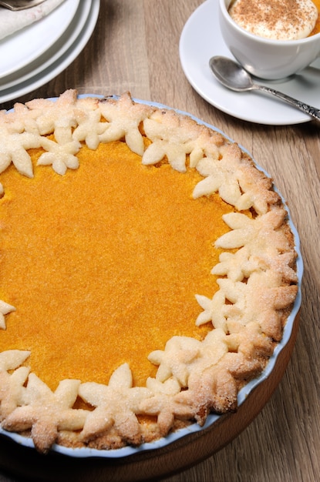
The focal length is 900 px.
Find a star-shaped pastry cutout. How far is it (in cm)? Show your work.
Pixel: (114, 406)
Opposite edges: (106, 432), (124, 363)
Span in the image = sqrt((124 - 106)^2 + (432 - 363)^2) = 71 px
Actual span ≈ 4.6 cm
Distance from the camera = focal length * actual span / span in the image = 900 * 4.6 / 71 = 58.3 cm
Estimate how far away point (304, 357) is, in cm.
70.1
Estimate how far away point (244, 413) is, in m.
0.648
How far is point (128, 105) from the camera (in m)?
0.700
